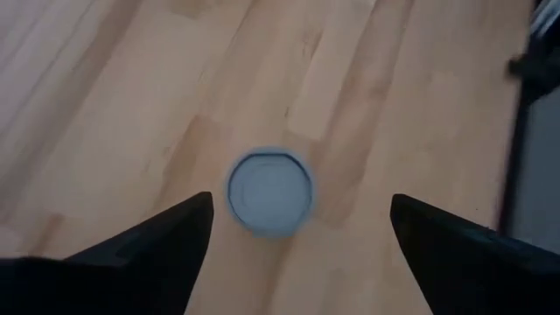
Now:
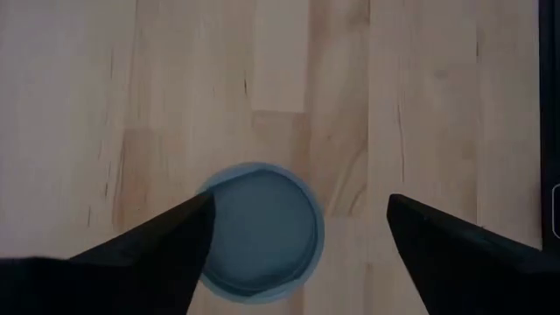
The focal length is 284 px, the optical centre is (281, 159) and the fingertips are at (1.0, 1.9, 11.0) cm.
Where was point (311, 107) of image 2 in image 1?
[328, 139]
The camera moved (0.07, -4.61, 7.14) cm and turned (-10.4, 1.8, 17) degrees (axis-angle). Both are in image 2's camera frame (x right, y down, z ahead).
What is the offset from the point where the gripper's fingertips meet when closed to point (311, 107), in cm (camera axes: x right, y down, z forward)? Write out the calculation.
Same point in image 1: (328, 139)
Lens distortion: small
With the camera's turn undone = (328, 139) rotated by (10.4, -1.8, -17) degrees = (305, 75)
Shift in y = 75 - 107 = -32 px
Pixels from centre = 75 - 159 = -84 px
Depth = (focal length · move down - pixels from centre · move ahead) / shift = (284 · (-4.61) - (-84) · 7.14) / (-32) = (-1309.24 - (-599.76)) / (-32) = -709.48 / (-32) = 22.2 cm
Right of the camera = (x - centre x) · depth / focal length = (311 - 281) · 22.2 / 284 = 2.3 cm
Down from the camera = (y - centre y) · depth / focal length = (107 - 159) · 22.2 / 284 = -4.1 cm
Offset = (right, down, depth) - fingertips = (2.3, -4.1, 22.2) - (1.0, 1.9, 11.0) = (1.3, -6.0, 11.2) cm
Between the fingers? no
